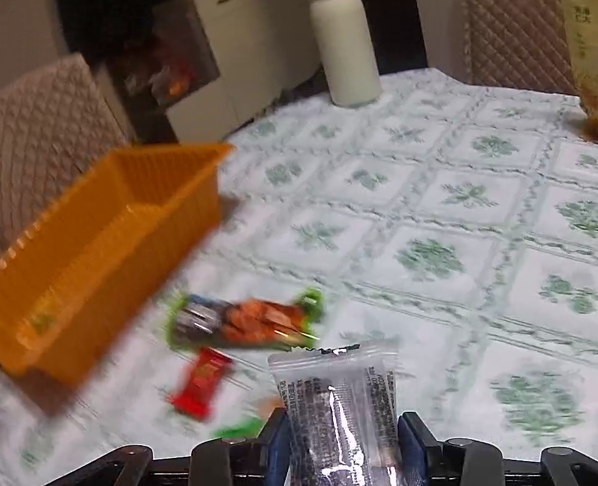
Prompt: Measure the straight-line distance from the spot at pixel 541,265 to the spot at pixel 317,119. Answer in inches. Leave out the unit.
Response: 14.1

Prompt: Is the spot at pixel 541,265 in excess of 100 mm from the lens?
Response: yes

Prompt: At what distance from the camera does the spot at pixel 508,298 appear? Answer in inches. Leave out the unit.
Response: 10.4

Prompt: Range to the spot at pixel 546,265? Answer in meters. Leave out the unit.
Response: 0.277

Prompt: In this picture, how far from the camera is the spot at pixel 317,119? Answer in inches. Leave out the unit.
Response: 22.1

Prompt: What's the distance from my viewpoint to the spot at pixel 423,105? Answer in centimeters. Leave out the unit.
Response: 51.9

